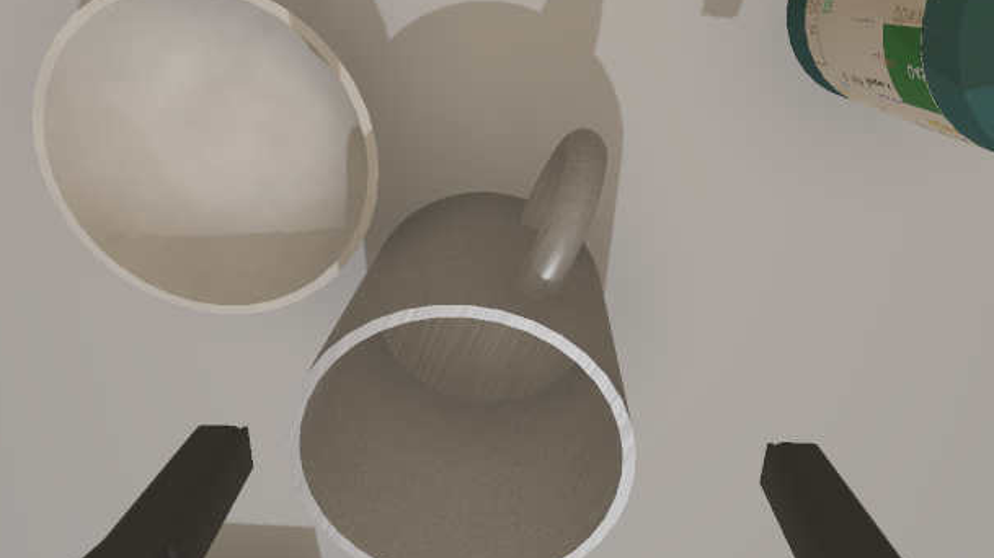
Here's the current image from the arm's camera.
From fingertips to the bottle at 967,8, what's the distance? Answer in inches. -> I'd put it at 4.5in.
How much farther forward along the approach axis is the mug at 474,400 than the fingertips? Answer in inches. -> The mug at 474,400 is 4.1in ahead.
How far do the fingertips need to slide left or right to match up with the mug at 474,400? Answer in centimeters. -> Maybe 1.4cm left.
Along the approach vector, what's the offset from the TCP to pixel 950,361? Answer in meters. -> 0.105m in the pointing direction.
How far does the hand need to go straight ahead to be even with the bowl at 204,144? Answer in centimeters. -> Estimated 10.8cm.
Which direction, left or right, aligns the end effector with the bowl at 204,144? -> Left, no doubt.
